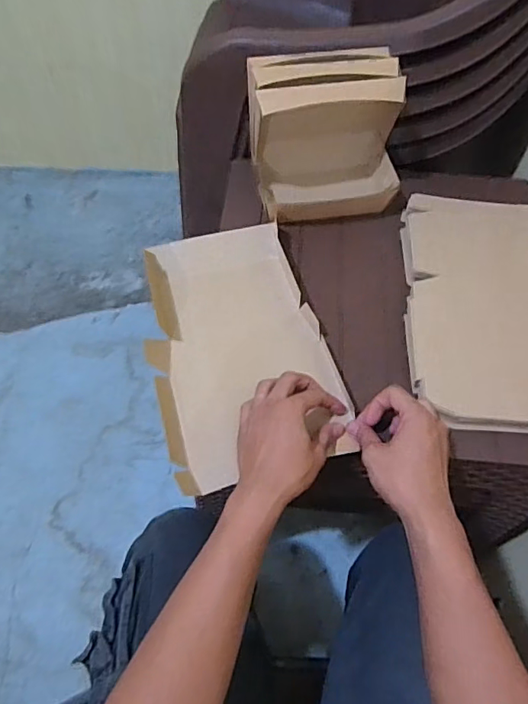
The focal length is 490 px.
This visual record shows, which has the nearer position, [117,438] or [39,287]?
[117,438]

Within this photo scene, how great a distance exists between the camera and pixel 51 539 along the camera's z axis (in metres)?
1.02

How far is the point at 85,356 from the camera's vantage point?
1267mm

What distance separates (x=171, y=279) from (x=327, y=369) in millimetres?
224

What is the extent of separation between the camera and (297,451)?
1.470 ft

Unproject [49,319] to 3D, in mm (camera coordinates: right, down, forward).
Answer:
(-575, -87, 1327)

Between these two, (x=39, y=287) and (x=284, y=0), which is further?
(x=39, y=287)

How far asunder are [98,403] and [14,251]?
563 mm

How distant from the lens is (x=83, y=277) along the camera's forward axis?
1393 millimetres

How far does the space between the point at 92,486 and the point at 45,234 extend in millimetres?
782

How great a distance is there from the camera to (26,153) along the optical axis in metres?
1.57

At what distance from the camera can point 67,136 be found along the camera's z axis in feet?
5.00

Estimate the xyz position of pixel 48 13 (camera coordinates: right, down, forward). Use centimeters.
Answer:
(-53.5, -83.9, 122.5)

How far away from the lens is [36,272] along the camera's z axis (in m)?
1.39

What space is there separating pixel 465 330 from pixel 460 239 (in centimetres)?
13.1

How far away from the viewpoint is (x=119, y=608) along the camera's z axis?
537mm

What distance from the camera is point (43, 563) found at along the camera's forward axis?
3.260ft

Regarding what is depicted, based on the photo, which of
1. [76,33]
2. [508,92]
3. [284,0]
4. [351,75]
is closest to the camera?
[351,75]

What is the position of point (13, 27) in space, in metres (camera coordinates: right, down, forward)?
(-0.638, -0.827, 1.258)

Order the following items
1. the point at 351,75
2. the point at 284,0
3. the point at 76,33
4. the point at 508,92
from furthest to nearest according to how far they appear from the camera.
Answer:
1. the point at 76,33
2. the point at 284,0
3. the point at 508,92
4. the point at 351,75

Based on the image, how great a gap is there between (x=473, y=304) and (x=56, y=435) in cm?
95.6

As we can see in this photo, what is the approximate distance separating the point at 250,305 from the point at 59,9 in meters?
1.11

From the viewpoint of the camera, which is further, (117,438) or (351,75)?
(117,438)
